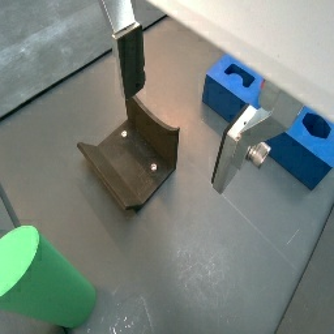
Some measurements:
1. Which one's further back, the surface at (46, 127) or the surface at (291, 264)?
the surface at (46, 127)
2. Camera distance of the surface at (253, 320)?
0.248 m
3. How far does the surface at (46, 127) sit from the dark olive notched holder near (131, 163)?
0.180 m
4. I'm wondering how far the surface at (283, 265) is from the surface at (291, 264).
0.011 m
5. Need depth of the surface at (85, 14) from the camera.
0.454 m
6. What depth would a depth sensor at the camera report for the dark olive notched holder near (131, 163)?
0.339 m
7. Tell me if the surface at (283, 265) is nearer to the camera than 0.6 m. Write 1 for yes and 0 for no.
1
